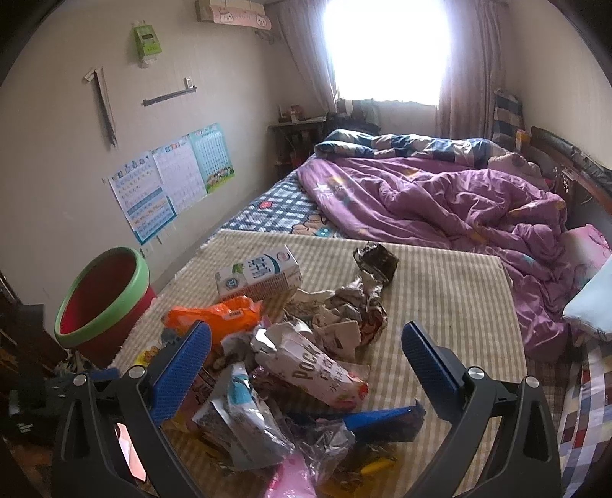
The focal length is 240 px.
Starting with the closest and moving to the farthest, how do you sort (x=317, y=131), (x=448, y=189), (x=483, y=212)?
1. (x=483, y=212)
2. (x=448, y=189)
3. (x=317, y=131)

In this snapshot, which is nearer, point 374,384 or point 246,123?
point 374,384

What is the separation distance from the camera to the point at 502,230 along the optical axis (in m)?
0.712

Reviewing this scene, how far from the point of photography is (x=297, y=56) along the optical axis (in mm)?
2035

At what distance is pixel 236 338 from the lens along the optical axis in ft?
0.620

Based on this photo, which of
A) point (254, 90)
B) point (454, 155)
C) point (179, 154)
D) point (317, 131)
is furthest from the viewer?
point (317, 131)

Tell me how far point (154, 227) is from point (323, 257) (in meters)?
1.633

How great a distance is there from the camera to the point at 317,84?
2186 mm

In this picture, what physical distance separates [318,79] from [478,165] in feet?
6.702

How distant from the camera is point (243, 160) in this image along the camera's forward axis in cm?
224.2

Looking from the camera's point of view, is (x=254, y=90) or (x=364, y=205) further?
(x=254, y=90)

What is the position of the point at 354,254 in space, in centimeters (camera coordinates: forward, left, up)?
(30.8, -6.3, 0.5)

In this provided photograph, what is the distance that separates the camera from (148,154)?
1286mm

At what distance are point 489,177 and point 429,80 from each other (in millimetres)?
1828

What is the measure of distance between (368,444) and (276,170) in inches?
116.92

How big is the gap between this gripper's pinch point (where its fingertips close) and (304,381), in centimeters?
7.0

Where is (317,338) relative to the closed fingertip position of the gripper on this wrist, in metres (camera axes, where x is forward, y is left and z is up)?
(0.090, -0.009, -0.041)

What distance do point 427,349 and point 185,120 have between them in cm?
208.8

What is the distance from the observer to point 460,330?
0.738 ft

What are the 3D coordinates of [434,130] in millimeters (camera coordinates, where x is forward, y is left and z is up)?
(2092, -1451, 1454)

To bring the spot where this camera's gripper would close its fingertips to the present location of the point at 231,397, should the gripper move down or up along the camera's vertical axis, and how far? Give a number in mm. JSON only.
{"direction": "down", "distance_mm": 66}

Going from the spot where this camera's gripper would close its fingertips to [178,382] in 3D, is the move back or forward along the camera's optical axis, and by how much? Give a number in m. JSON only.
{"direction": "back", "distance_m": 0.058}

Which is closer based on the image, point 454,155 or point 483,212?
point 483,212

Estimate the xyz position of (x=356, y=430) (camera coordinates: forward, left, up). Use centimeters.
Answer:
(14.4, -3.9, -13.4)

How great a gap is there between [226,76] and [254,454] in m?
2.577

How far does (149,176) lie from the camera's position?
134.5cm

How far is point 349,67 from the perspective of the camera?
201.1 cm
